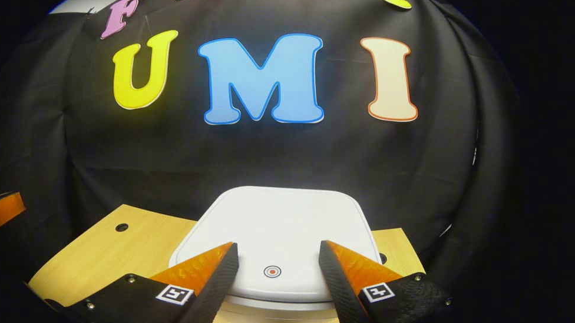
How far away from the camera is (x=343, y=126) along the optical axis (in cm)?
47.9

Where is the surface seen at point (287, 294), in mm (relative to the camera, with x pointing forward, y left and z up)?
(109, -1, -114)

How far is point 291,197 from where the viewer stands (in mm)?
259

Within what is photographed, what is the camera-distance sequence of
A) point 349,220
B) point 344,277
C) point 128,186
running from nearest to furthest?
point 344,277, point 349,220, point 128,186

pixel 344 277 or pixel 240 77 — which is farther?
pixel 240 77

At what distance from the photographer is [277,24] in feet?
1.256

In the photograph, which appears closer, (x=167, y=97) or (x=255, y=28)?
(x=255, y=28)

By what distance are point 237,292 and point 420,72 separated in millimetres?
681

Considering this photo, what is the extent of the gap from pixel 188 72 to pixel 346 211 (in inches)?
21.54

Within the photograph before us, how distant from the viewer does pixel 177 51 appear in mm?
399

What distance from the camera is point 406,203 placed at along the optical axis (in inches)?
21.36

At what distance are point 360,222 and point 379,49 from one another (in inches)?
20.06

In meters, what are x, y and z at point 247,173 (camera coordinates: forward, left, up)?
(0.532, 0.116, -0.038)

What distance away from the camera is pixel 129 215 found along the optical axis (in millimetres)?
471

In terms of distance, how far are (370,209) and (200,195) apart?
560 mm

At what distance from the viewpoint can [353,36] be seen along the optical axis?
1.270 feet

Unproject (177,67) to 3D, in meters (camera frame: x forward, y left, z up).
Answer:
(0.418, 0.321, 0.320)

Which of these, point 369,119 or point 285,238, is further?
point 369,119

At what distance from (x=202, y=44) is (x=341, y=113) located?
1.490 feet

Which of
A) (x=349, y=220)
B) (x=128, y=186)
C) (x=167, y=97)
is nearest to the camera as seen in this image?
(x=349, y=220)

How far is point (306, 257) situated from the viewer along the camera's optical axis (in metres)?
0.149

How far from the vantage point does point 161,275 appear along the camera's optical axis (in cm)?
7.2

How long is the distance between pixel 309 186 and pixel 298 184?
0.032m
